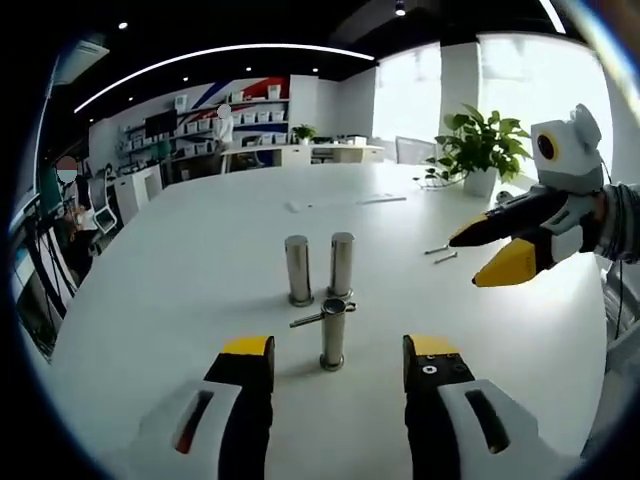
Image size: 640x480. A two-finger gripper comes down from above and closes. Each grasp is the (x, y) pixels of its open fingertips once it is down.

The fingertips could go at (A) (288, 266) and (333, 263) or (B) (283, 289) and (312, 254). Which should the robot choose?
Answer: B

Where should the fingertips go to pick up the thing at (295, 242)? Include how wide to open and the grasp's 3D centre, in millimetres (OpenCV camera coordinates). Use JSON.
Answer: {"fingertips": [[275, 272], [321, 269]], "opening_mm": 41, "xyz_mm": [-30, 24, 184]}

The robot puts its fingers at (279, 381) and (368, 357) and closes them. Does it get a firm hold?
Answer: No

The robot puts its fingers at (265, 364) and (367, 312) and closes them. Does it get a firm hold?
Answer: Yes

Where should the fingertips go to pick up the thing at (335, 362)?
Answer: [[290, 316], [370, 364]]

